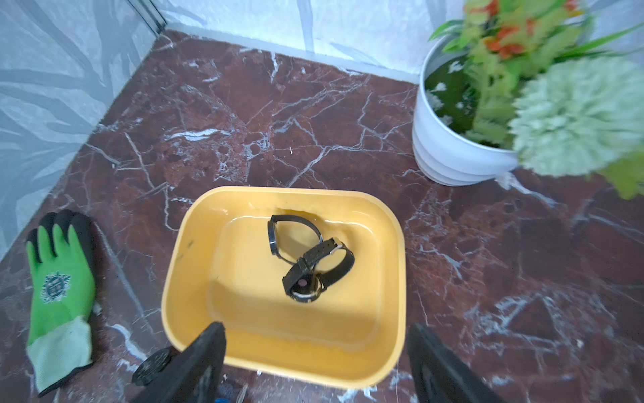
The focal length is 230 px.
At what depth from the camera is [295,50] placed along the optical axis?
409 mm

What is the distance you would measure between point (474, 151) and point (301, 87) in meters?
0.28

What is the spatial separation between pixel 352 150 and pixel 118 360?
40.9 cm

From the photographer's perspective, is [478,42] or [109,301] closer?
[478,42]

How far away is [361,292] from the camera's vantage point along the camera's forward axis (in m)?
0.27

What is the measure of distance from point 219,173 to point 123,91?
30.2 cm

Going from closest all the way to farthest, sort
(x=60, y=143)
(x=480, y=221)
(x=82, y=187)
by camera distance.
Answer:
(x=480, y=221) < (x=82, y=187) < (x=60, y=143)

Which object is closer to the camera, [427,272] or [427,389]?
[427,389]

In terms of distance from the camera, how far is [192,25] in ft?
1.62

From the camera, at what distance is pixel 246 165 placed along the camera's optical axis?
351 mm

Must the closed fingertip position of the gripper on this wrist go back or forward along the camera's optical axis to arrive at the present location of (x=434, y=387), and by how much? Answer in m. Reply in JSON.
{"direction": "back", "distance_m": 0.020}

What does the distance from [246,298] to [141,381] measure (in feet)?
0.46

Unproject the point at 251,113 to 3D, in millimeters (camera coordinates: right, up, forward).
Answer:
(-105, 138, 378)

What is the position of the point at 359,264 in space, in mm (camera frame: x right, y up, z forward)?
(54, -69, 273)

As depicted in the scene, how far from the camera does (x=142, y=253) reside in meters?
0.34

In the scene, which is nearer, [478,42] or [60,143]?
[478,42]

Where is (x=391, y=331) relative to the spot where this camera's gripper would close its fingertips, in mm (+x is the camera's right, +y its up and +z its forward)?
(71, -61, 116)

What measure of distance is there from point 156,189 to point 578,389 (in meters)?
0.56

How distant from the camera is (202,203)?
0.890 ft

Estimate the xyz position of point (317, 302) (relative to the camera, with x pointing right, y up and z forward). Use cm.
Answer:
(0.3, -11.0, 27.0)

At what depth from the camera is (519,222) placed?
262 millimetres

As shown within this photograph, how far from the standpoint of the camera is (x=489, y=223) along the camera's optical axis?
0.875ft

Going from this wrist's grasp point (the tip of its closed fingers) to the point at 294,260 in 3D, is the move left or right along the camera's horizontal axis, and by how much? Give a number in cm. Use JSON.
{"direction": "left", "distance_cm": 2.7}

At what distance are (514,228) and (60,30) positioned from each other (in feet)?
2.55

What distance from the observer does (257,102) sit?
0.38m

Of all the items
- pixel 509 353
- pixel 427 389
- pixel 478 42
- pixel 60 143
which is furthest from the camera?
pixel 60 143

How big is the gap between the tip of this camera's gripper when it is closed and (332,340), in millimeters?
187
